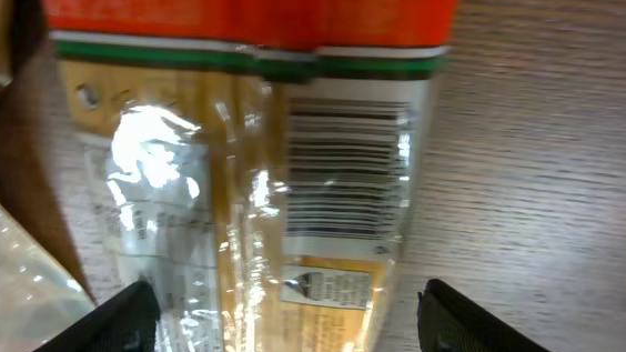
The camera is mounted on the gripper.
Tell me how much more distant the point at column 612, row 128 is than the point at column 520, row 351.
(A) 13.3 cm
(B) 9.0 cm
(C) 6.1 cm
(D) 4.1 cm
D
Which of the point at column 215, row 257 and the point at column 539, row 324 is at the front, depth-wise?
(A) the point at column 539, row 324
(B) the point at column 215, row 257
B
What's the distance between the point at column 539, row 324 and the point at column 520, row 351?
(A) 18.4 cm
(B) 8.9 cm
B
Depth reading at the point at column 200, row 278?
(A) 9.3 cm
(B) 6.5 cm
A
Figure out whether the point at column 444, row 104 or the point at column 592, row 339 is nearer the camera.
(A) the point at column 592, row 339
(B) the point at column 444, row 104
B
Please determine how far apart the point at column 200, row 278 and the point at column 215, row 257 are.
0.9 cm
